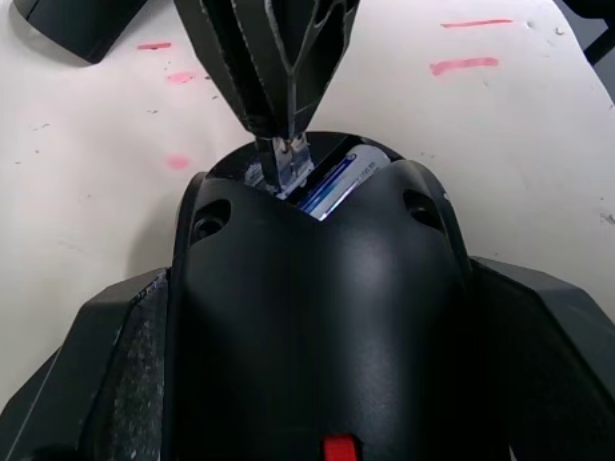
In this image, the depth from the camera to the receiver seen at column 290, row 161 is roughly 11.1 cm.
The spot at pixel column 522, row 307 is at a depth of 7.4 cm.
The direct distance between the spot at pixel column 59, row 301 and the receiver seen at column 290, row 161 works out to 6.4 cm.
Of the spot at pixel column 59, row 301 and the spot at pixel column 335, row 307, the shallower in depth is the spot at pixel column 335, row 307.
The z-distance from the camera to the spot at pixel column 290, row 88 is 8.7 cm.
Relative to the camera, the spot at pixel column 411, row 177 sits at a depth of 11.1 cm.
